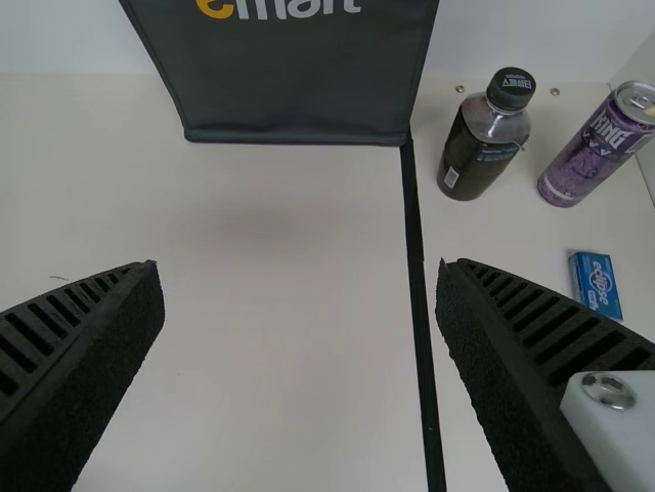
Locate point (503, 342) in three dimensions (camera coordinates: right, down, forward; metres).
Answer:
(0.034, 0.019, 0.079)

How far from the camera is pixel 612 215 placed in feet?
1.657

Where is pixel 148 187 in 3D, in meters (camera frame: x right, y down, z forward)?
(-0.229, -0.074, 0.511)

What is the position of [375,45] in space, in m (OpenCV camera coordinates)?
(0.048, -0.204, 0.409)

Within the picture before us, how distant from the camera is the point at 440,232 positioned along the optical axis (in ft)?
1.608

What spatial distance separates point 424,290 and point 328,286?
0.110 m

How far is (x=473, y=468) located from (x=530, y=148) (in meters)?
0.409

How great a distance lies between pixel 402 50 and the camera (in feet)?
1.360

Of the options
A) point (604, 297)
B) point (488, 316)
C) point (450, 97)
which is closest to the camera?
point (488, 316)

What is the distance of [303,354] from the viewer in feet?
1.398

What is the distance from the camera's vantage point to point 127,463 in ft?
1.245

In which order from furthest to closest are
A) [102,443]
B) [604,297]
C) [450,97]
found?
[450,97], [604,297], [102,443]

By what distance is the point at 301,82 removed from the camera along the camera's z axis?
0.454 meters

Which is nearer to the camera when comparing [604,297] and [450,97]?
[604,297]

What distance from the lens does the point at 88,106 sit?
1.856 ft

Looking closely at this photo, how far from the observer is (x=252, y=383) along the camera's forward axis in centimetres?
41.3

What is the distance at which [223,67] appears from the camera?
434 millimetres

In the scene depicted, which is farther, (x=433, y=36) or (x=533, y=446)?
(x=433, y=36)

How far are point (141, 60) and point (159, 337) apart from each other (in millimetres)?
401

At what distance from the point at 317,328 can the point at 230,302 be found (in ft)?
0.332

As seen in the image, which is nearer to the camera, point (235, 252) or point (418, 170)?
point (235, 252)

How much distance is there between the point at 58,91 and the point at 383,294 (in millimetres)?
545

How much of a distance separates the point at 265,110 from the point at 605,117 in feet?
1.202
